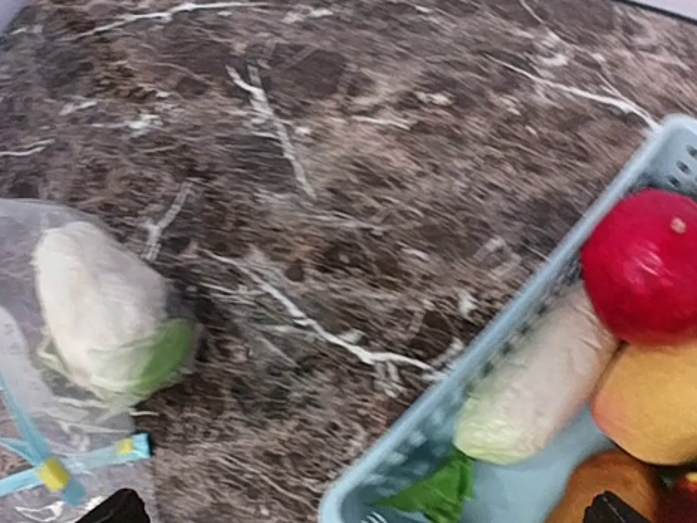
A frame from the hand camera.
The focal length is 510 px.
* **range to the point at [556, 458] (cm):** 26.0
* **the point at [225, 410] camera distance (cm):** 31.4
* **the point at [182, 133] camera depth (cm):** 41.2
